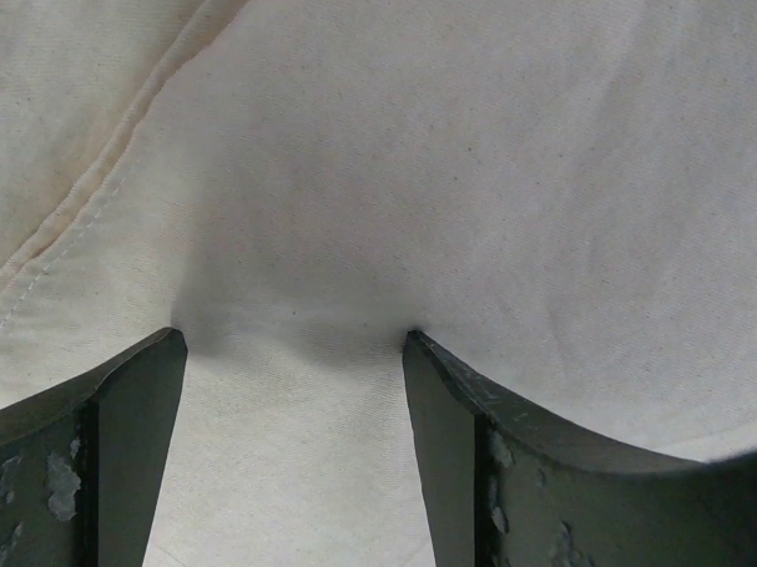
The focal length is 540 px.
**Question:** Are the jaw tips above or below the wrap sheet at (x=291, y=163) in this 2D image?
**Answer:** below

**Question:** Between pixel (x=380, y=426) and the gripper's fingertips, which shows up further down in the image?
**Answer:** pixel (x=380, y=426)

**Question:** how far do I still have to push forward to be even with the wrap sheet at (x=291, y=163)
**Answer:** about 0.024 m

